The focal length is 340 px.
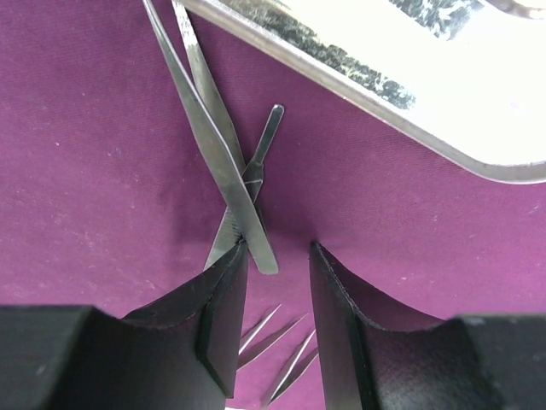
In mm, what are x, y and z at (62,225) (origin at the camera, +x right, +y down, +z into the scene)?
(-91, 6, 138)

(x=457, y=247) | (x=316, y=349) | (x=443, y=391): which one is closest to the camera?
(x=443, y=391)

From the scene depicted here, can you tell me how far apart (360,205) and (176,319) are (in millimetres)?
85

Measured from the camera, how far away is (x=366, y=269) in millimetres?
159

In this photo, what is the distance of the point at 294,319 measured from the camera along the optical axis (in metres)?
0.19

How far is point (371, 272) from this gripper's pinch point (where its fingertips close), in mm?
48

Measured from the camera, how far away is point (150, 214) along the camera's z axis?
134 millimetres

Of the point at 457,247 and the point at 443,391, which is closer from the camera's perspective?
the point at 443,391

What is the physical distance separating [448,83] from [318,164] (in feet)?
0.15

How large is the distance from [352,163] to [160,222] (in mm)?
80

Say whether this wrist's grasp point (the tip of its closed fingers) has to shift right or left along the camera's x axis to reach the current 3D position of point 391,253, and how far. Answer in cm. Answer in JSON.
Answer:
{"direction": "right", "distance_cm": 5.1}

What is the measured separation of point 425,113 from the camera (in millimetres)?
103

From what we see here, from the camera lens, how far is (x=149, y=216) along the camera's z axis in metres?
0.14

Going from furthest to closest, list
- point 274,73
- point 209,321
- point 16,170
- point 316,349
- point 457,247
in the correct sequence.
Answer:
point 316,349, point 457,247, point 16,170, point 274,73, point 209,321

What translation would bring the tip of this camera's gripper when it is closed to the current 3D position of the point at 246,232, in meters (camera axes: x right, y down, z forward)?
(-0.012, -0.009, -0.012)

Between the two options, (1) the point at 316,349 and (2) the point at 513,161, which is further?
(1) the point at 316,349

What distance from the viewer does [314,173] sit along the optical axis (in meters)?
0.12

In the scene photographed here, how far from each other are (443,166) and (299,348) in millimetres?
148

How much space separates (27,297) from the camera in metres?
0.18

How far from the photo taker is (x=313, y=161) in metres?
0.12

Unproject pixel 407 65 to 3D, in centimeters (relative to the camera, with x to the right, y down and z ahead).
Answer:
(3.6, -4.1, 9.4)

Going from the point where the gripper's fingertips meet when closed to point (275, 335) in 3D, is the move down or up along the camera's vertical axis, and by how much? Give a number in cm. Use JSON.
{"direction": "down", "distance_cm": 5.8}

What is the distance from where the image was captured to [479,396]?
0.03 m

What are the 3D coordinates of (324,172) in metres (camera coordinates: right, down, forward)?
(0.016, -0.014, 0.120)

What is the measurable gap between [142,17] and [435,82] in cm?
8.3

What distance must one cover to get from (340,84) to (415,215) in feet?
0.21

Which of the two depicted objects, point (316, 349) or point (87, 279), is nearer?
point (87, 279)
